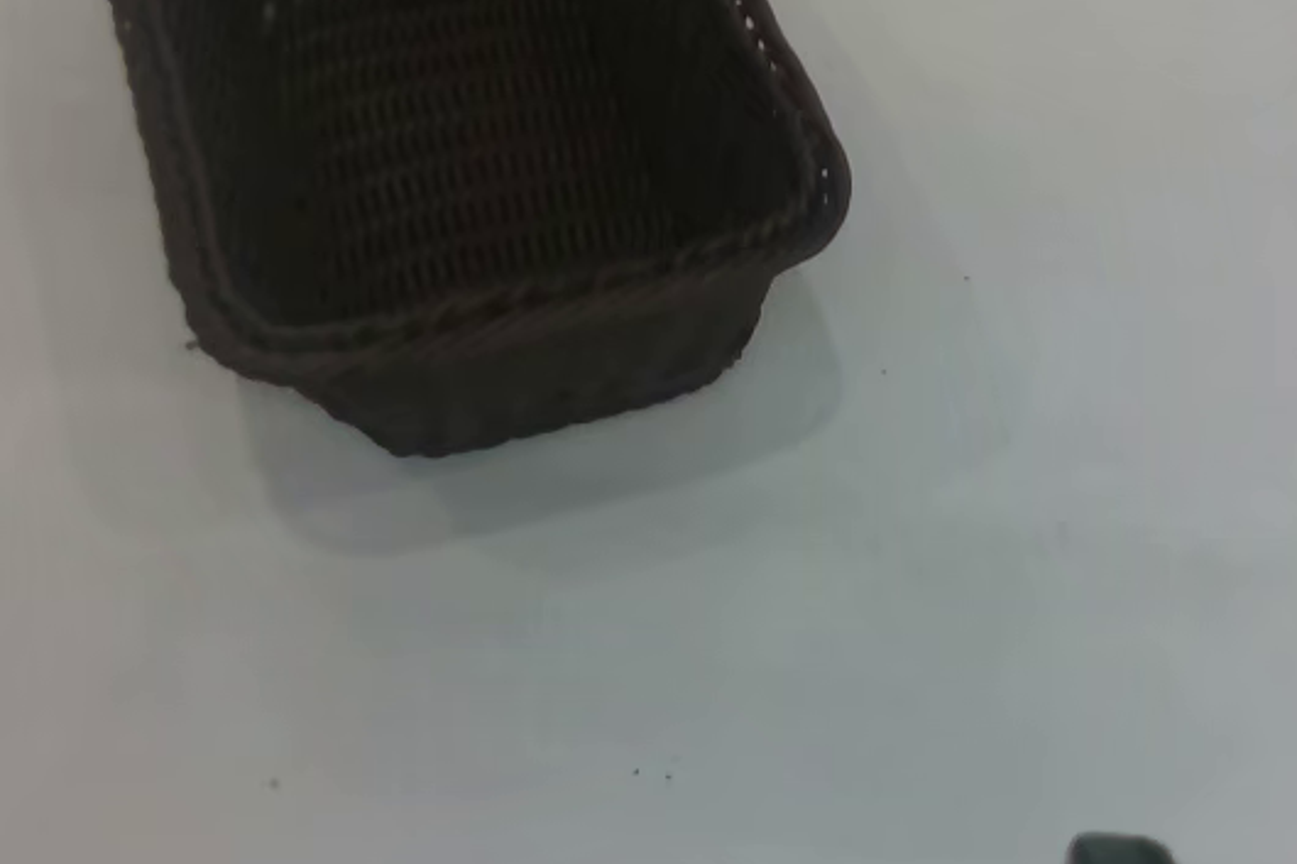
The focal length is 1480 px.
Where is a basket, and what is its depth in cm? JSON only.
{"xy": [539, 368], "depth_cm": 45.7}
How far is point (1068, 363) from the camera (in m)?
0.556
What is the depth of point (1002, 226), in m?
0.588
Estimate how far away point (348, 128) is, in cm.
56.9
